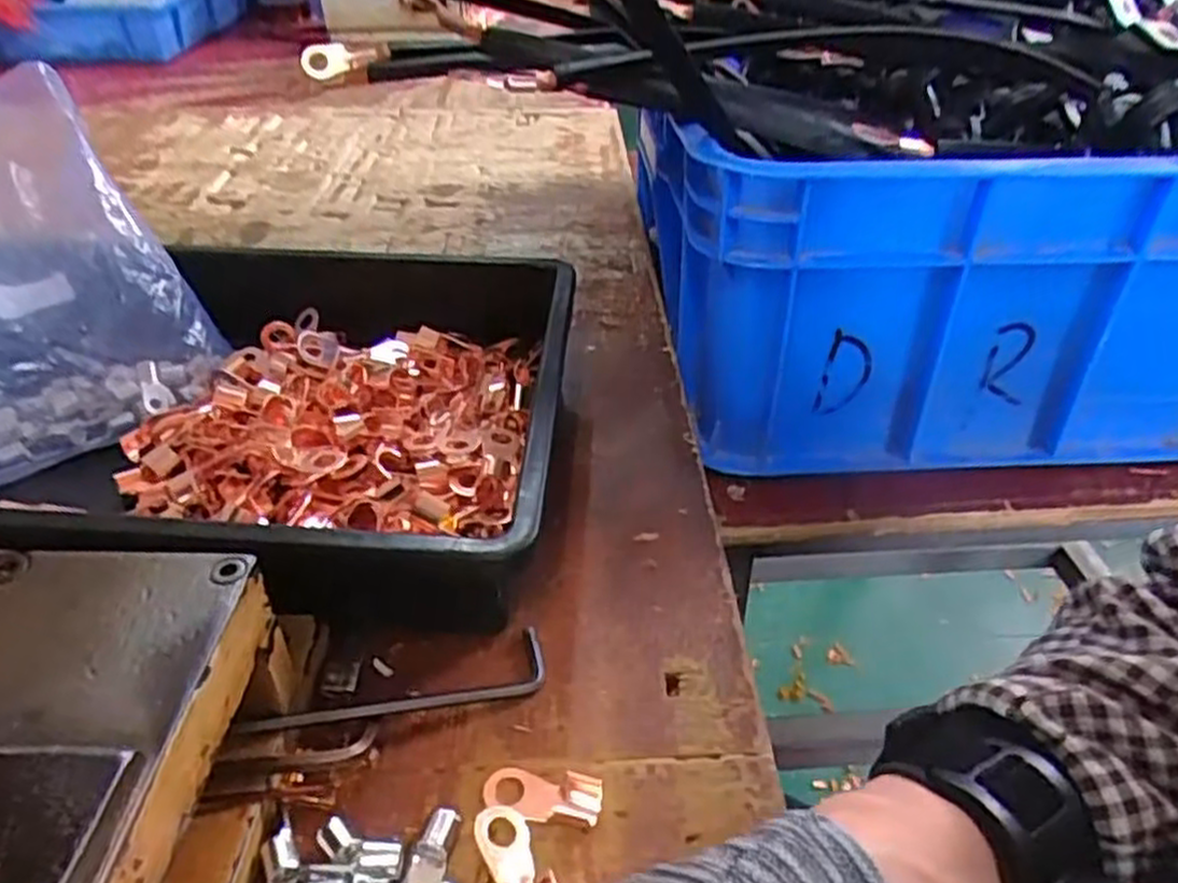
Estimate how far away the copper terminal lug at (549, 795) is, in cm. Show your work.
Endpoints: (482, 792), (602, 799)
Physical span ≈ 4.2 cm
Apparent span = √((602 − 482)² + (799 − 792)²) = 120 px
Focal length ≈ 820 px
Distance = focal length × physical span ÷ apparent span = 820 × 4.2 ÷ 120 = 28.7 cm
